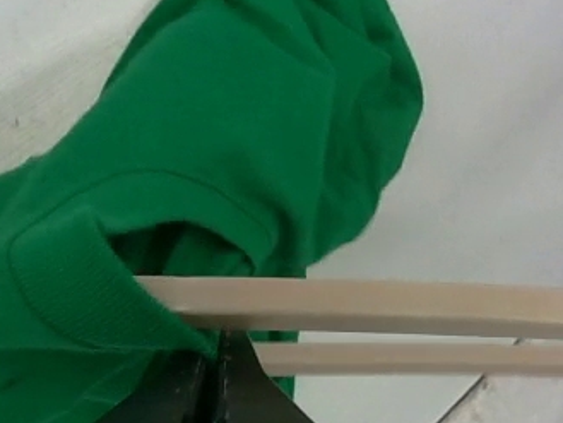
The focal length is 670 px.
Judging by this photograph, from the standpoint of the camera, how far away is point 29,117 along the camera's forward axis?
1.183 feet

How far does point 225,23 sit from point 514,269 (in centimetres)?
26.3

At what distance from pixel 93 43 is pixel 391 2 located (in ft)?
0.622

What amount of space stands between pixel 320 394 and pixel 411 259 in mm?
105

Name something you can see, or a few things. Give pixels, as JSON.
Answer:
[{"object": "hanger", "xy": [461, 310]}, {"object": "t-shirt", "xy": [204, 156]}]

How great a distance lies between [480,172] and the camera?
454 millimetres

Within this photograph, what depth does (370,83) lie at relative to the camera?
0.393 meters

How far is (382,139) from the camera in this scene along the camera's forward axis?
395 millimetres

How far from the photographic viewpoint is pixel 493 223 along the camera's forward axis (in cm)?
45.7

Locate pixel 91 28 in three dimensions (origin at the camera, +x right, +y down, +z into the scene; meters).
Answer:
(-0.107, -0.102, 0.373)

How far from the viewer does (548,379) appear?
0.464 meters

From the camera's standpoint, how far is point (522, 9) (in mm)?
468

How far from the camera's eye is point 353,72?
0.384 m

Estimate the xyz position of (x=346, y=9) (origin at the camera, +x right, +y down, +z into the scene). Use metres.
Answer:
(0.037, -0.117, 0.397)
